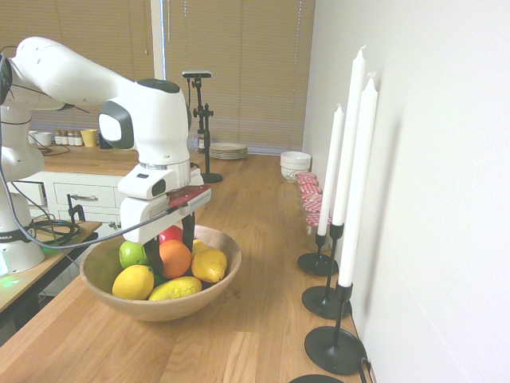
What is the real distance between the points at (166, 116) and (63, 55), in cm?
32.2
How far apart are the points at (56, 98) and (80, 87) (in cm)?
5.9
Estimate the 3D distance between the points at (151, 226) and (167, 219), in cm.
3.9
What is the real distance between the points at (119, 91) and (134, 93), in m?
0.220
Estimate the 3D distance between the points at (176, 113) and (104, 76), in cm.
27.7
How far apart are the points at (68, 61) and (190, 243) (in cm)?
43.9
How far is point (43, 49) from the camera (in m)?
0.634
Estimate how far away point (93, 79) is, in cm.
65.2
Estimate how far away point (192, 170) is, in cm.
62.9
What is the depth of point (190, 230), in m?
0.648
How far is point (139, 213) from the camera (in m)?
0.490
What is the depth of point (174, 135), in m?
0.507
